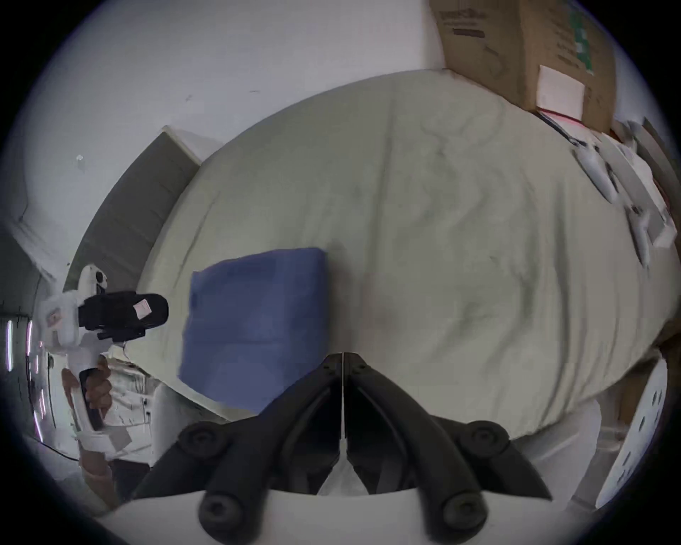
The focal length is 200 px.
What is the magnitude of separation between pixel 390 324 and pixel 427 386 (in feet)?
0.230

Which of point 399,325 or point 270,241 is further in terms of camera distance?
point 270,241

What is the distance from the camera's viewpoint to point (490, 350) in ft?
0.472

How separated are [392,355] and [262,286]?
14.9 centimetres

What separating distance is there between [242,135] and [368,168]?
94.3 cm

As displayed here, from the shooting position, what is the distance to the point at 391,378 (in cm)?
16.9

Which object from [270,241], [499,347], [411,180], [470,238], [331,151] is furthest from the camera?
[331,151]

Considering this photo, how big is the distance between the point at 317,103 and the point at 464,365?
0.916 m

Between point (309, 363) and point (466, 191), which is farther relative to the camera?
point (466, 191)

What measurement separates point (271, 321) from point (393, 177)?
0.254 m

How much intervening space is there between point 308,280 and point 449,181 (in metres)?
0.231

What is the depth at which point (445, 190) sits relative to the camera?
0.761 ft

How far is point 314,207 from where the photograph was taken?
302 mm

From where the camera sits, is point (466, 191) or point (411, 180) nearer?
point (466, 191)

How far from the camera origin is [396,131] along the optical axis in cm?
32.9

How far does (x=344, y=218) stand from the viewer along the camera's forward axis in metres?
0.269

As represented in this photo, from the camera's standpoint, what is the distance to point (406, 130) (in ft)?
1.051

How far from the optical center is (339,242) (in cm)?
25.5

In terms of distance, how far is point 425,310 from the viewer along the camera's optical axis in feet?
0.603

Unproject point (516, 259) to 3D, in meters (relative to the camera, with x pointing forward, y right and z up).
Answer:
(0.165, 0.192, 0.015)

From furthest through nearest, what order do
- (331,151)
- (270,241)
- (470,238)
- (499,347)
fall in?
(331,151), (270,241), (470,238), (499,347)

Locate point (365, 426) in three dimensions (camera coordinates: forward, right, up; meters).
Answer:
(0.070, 0.011, -0.066)

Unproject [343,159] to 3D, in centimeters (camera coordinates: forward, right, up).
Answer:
(33.6, 0.6, 21.1)
